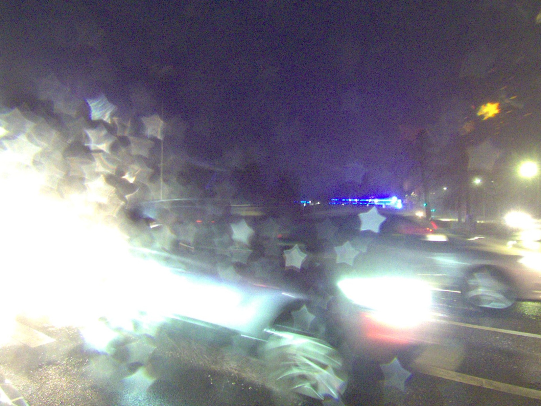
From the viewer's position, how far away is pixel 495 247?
5043 millimetres

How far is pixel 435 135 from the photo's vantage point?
30721 mm

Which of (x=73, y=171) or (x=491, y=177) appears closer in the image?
(x=491, y=177)

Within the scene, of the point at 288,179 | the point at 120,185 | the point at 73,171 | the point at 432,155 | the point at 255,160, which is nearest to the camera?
the point at 432,155

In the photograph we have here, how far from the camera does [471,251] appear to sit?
4968 millimetres

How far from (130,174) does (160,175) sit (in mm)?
37683

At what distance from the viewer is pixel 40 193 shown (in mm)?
62482

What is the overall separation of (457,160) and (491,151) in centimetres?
731

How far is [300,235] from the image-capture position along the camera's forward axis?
3821mm

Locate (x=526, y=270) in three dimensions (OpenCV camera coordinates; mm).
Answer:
(3552, 916, 4853)

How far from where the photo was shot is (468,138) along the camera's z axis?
41.9m

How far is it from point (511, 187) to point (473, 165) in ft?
12.8

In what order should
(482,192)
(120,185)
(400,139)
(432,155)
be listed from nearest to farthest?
(432,155) → (400,139) → (482,192) → (120,185)

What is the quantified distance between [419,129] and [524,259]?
27.7 m

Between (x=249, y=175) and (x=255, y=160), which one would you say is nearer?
(x=249, y=175)

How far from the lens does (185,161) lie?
50.0m

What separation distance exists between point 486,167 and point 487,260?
38187 mm

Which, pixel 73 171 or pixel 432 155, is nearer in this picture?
pixel 432 155

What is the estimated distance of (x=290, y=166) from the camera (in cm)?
4192

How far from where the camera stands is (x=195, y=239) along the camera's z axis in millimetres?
4966

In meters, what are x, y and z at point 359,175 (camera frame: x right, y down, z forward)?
(16.39, -4.99, 63.66)

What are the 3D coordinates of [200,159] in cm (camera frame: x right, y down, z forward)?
(-1066, -635, 5022)

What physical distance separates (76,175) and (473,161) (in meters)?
59.7
